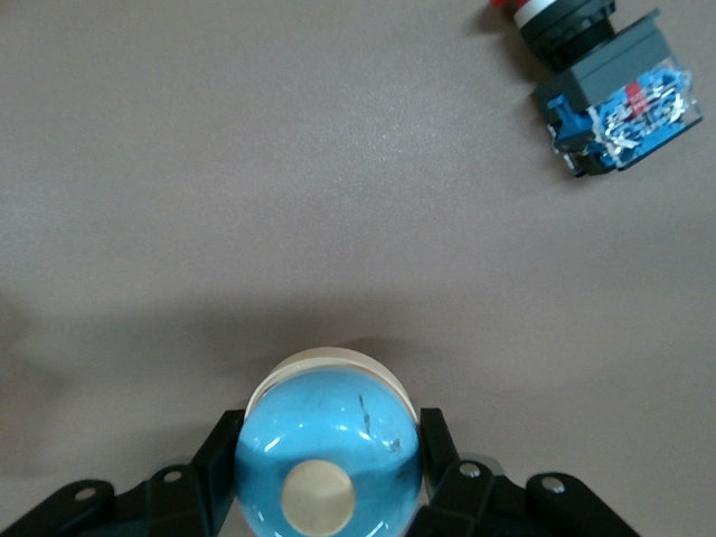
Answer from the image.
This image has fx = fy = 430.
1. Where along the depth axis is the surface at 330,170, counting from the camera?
Approx. 16.6 centimetres
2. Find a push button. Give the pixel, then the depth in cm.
604,84, 13.9 centimetres
